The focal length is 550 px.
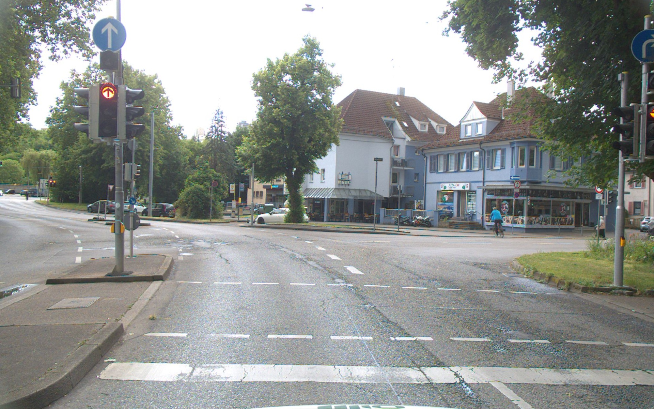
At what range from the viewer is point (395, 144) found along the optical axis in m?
60.2

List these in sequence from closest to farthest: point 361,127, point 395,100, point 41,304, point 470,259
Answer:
point 41,304 → point 470,259 → point 361,127 → point 395,100

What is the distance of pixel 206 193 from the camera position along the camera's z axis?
4353 cm

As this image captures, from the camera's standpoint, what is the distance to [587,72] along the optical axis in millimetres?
14434

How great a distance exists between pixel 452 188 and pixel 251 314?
45451 millimetres

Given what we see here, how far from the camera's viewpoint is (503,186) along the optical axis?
4446 cm

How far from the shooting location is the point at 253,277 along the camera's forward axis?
11.0 m

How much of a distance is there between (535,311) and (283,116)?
2638cm

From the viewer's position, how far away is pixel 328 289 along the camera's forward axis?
9.71 m

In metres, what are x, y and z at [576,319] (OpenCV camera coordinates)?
(3.49, 1.61, 7.84)

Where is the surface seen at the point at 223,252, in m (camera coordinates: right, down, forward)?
(-3.27, 1.48, 16.52)

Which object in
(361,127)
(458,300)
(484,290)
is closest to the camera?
(458,300)

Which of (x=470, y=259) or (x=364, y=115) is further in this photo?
(x=364, y=115)

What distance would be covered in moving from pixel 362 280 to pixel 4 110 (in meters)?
33.3

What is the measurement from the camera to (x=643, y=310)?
8615 millimetres

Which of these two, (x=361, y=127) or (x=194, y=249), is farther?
(x=361, y=127)

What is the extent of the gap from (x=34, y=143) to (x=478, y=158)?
4165cm

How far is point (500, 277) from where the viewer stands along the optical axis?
41.1 feet

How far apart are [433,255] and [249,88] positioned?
69.7 ft

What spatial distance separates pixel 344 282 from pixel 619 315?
483cm

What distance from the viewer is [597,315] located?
831 centimetres

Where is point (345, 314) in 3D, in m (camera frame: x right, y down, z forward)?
(0.18, 1.50, 7.61)

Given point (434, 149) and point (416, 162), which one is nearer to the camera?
point (434, 149)
